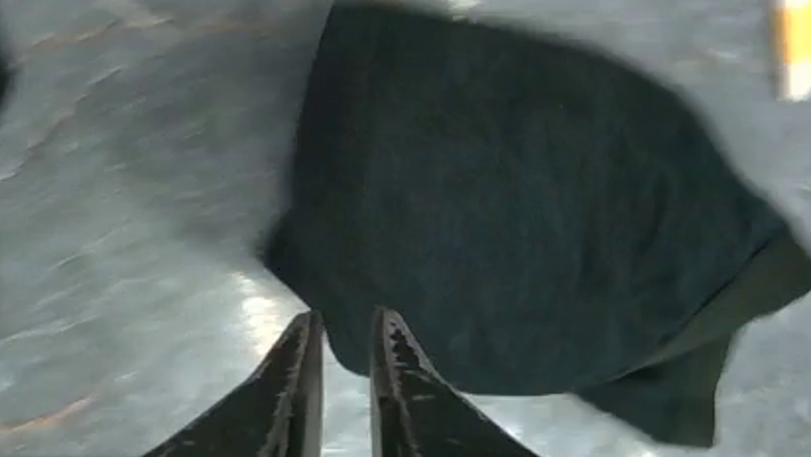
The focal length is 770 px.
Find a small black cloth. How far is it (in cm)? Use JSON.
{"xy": [502, 188], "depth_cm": 29.2}
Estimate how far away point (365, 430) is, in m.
0.30
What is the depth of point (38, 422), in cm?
24.2
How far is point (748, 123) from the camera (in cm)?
36.1
